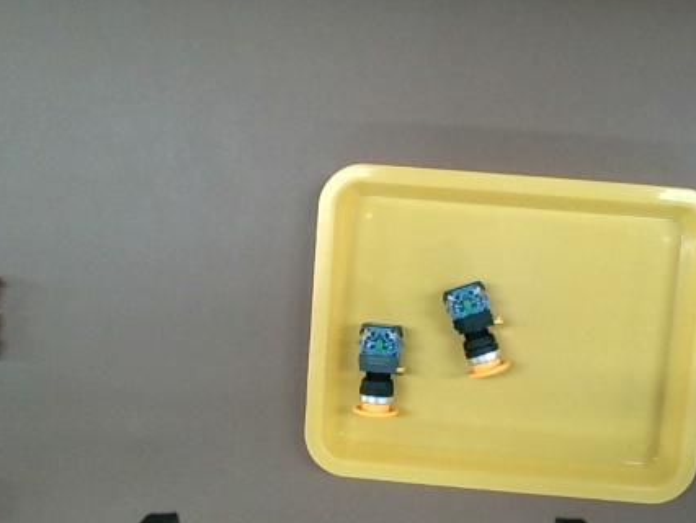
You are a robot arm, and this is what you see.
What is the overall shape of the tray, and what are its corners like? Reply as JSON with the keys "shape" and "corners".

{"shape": "rectangle", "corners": "rounded"}

Checking: how far is the spot at (690, 317) from my camera right now?

19.6 inches

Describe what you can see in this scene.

A shallow tray sits on a plain, dull surface, towards the right of the view. Inside it lie two similar small parts, each with a dark body and a round, flared end. The rest of the surface is mostly empty.

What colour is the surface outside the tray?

Brownish grey

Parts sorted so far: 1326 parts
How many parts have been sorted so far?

1326 parts

